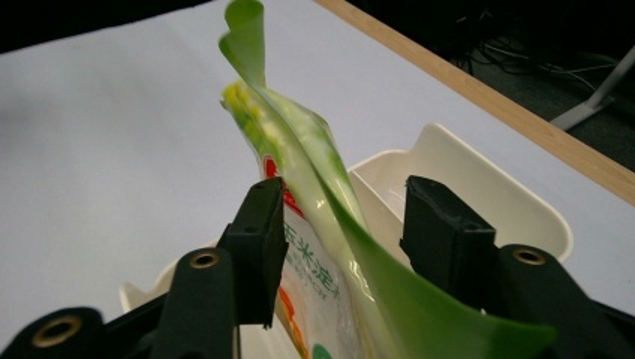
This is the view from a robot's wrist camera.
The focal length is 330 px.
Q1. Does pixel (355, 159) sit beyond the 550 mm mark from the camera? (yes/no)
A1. No

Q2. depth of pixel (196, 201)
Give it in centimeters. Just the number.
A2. 30.7

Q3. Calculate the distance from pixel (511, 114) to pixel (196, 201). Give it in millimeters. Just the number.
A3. 395

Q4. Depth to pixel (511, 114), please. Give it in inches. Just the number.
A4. 16.4

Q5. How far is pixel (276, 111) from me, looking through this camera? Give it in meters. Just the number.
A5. 0.113

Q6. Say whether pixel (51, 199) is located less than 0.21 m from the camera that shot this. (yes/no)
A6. No

